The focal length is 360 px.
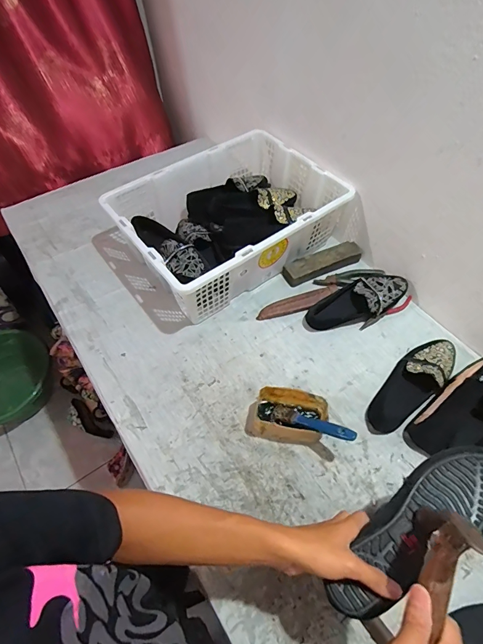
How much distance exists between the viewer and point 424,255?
75.7 centimetres

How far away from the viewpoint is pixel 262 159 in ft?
3.294

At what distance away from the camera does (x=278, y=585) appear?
0.545 meters

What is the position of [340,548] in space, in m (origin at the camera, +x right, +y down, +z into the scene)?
(0.107, 0.244, 0.392)

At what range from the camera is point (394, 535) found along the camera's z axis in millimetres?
411

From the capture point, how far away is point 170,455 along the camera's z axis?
650mm

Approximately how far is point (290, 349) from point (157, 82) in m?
1.253

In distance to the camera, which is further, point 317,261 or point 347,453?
point 317,261

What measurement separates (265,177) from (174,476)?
78.7cm

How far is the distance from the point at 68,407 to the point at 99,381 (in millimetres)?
912

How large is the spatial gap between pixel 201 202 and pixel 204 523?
735mm

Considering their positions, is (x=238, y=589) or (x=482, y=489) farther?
(x=238, y=589)

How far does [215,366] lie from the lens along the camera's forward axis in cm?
75.1

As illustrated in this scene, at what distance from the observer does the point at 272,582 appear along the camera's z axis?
1.792ft

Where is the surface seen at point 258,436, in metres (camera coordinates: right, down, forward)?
(0.031, 0.213, 0.674)

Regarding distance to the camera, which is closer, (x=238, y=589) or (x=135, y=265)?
(x=238, y=589)

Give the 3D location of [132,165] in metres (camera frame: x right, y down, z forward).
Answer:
(-0.357, -0.514, 1.191)

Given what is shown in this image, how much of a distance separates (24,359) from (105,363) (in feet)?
3.619

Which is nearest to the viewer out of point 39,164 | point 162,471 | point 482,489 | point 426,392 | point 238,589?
point 482,489

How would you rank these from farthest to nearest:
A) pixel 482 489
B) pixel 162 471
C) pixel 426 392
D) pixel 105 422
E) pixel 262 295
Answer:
pixel 105 422 → pixel 262 295 → pixel 426 392 → pixel 162 471 → pixel 482 489

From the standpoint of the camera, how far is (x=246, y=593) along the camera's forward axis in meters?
0.538

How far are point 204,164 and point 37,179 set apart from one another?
65.6cm

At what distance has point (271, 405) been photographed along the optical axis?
0.698 meters
